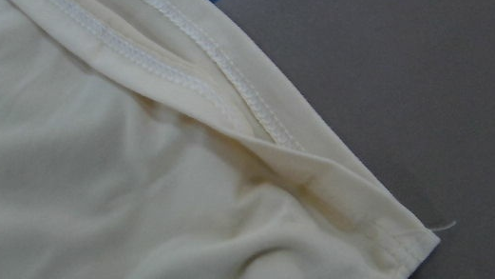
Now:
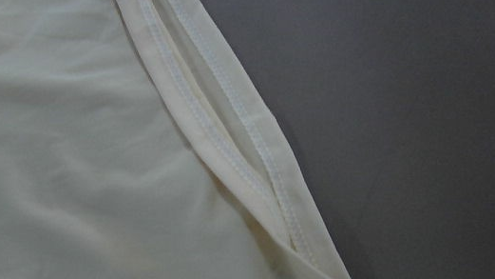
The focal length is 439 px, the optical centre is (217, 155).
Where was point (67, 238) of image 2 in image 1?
out of view
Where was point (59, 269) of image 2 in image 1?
out of view
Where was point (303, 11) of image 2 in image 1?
out of view
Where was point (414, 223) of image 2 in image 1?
out of view
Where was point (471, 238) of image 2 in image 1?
out of view
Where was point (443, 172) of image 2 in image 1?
out of view
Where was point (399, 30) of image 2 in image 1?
out of view
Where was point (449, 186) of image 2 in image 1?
out of view
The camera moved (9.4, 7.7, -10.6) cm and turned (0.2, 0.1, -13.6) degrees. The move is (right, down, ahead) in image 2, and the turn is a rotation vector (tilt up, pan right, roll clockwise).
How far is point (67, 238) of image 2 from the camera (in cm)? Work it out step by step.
Same point in image 1: out of view, so can't triangulate
Depth: about 26.3 cm
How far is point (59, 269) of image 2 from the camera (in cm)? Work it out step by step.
Same point in image 1: out of view, so can't triangulate
Depth: about 25.9 cm
